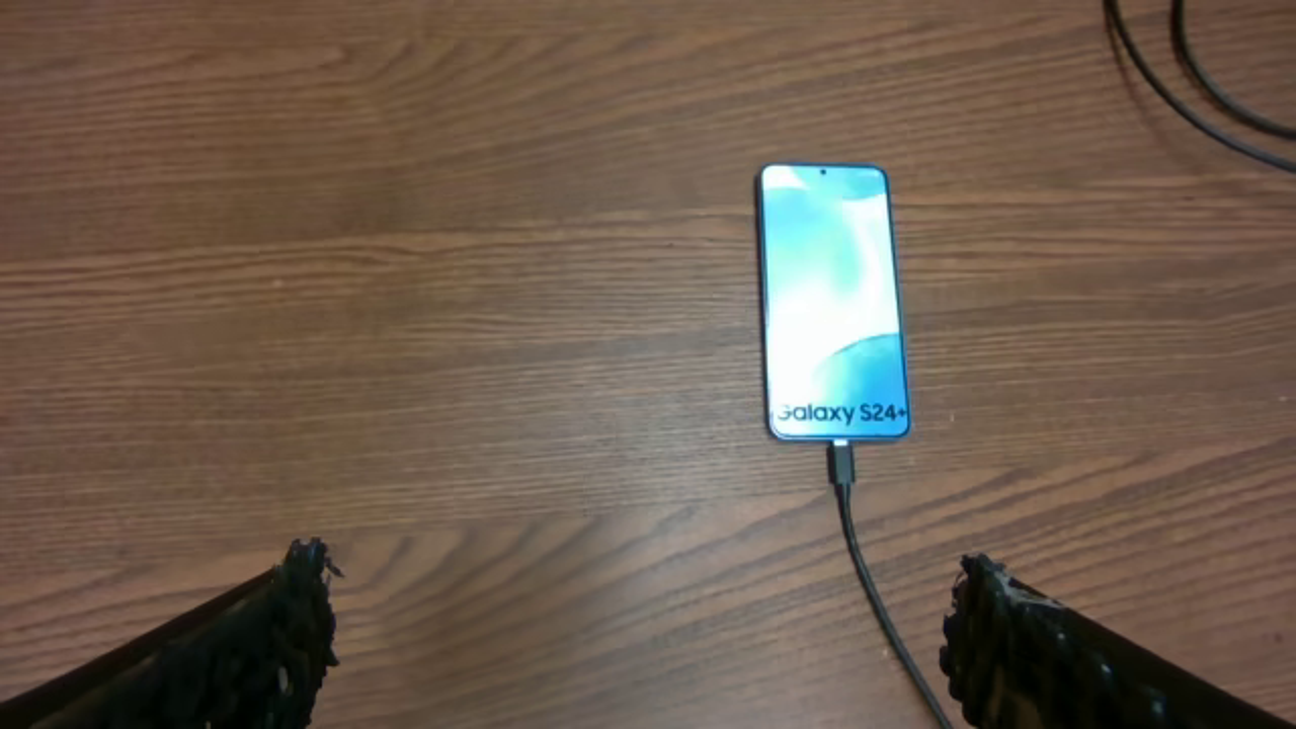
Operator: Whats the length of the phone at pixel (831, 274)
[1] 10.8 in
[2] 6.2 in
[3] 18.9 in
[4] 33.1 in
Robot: [2] 6.2 in
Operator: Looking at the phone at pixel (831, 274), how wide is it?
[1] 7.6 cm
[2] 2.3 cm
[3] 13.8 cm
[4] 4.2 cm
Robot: [1] 7.6 cm
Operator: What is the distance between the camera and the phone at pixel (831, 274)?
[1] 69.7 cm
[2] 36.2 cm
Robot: [2] 36.2 cm
